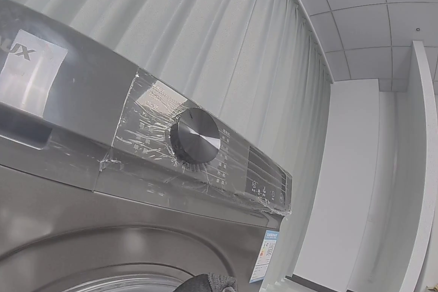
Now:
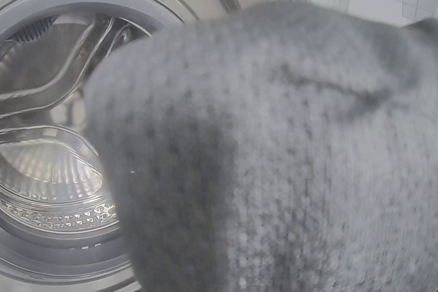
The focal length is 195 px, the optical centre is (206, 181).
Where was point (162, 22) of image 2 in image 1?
out of view
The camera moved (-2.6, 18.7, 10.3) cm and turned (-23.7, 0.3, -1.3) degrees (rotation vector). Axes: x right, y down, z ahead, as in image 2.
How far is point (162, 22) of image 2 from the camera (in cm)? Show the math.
Same point in image 1: out of view, so can't triangulate
Depth ≈ 14.8 cm
